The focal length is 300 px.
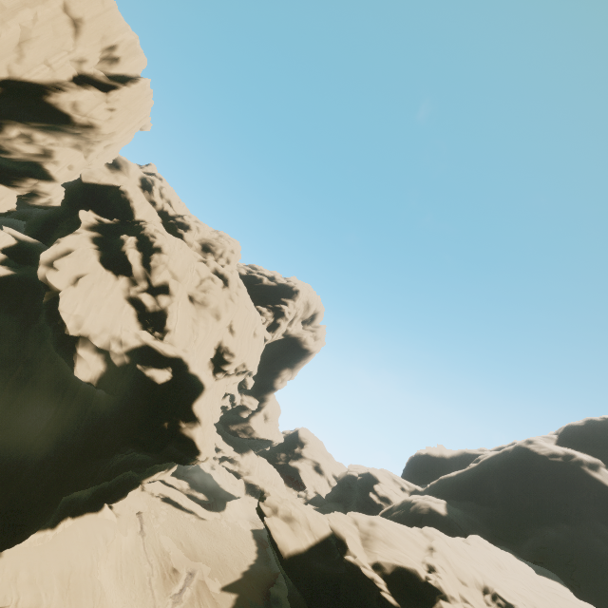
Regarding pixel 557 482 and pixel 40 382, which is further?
pixel 557 482

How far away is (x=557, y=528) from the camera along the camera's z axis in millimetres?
39094

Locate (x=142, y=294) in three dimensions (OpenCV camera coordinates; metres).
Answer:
(-16.21, -1.00, 30.61)

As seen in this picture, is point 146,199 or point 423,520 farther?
point 146,199

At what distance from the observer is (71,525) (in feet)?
103

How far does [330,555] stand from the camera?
24.1 m

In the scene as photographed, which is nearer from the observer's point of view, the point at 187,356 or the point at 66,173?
the point at 187,356

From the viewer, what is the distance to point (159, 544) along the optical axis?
3972cm

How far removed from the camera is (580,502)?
4147cm

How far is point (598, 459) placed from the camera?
4553 cm

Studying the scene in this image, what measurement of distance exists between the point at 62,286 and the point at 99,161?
17.6 metres

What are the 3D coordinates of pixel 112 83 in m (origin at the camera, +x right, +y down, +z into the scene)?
(-17.26, -19.91, 27.41)

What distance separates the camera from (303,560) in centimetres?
2289

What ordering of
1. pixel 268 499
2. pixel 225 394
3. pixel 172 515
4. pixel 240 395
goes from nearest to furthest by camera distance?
pixel 268 499
pixel 225 394
pixel 172 515
pixel 240 395

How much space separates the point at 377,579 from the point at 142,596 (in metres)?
29.3

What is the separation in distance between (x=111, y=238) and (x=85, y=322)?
15.7m

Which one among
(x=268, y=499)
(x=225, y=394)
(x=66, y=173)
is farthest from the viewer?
(x=225, y=394)

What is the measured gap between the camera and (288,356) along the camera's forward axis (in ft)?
230

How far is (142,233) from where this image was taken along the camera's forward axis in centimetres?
3738

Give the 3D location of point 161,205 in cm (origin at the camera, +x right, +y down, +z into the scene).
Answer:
(-2281, -1569, 4850)

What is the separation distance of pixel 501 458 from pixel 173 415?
54.2 meters

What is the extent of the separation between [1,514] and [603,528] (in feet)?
204

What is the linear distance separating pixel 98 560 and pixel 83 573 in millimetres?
2154
